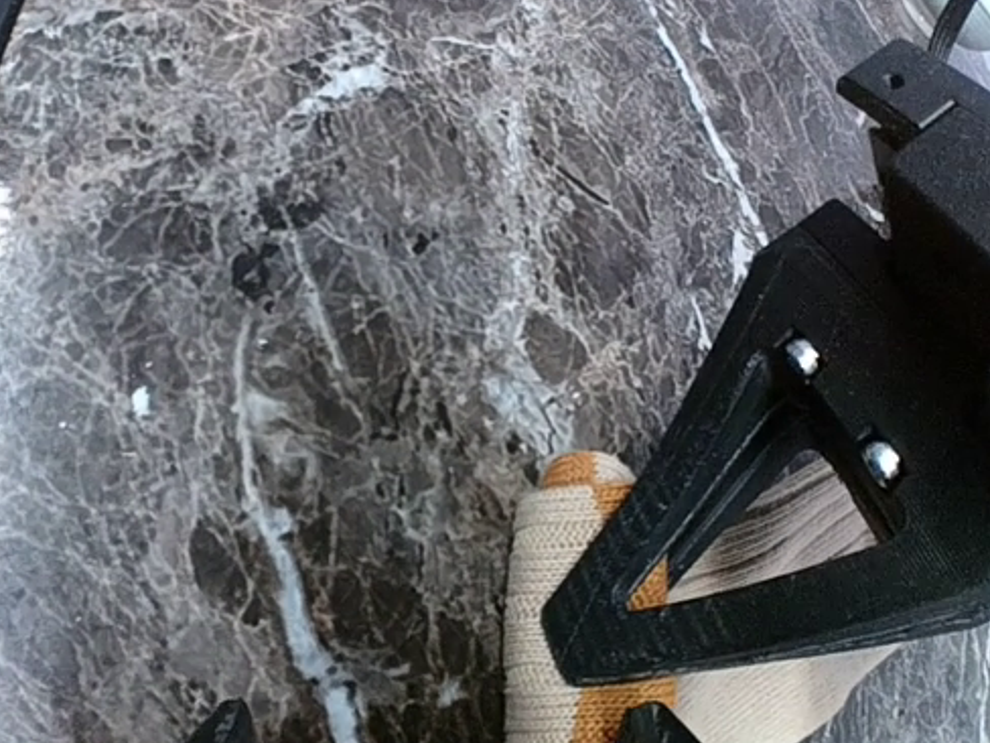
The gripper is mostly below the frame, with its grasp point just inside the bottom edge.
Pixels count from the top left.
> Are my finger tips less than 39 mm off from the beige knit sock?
No
